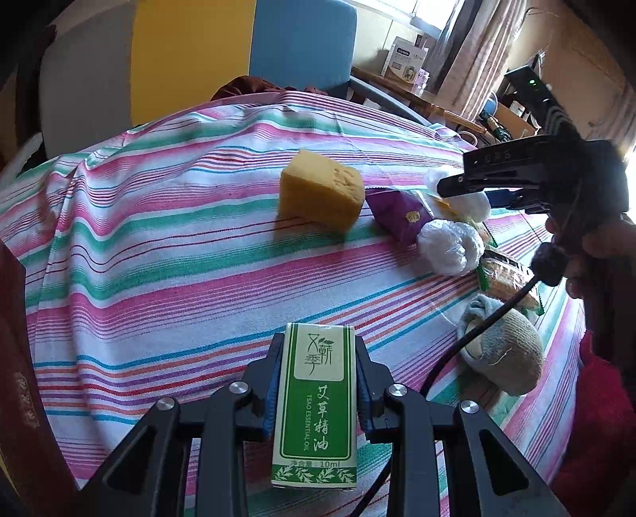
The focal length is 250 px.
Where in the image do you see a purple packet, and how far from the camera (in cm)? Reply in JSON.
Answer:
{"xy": [400, 215], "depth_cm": 17.8}

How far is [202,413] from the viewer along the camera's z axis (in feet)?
0.22

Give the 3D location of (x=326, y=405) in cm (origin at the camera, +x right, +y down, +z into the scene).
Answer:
(0.4, 4.8, 8.4)

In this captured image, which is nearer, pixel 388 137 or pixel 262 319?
pixel 262 319

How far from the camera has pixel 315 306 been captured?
14.2 cm

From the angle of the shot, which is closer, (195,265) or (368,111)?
(195,265)

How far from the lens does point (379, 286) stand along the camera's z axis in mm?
162

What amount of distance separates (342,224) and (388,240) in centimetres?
4.6

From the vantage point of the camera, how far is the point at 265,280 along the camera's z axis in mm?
143

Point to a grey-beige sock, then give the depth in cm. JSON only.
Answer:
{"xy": [505, 350], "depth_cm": 11.1}

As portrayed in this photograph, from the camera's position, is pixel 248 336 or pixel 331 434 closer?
pixel 331 434

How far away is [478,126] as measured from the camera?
77.6cm

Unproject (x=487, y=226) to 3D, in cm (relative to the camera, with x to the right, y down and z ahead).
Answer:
(22.8, -6.9, 25.9)

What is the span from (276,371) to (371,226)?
14.5 centimetres

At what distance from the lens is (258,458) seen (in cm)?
8.8

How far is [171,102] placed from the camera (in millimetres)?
496

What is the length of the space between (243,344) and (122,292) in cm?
8.4

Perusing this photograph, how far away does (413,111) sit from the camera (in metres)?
0.56

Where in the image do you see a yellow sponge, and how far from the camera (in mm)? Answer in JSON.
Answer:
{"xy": [322, 195], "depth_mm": 159}

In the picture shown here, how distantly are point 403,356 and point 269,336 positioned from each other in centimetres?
8.0

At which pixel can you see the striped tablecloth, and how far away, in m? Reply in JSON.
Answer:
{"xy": [179, 278], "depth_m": 0.129}
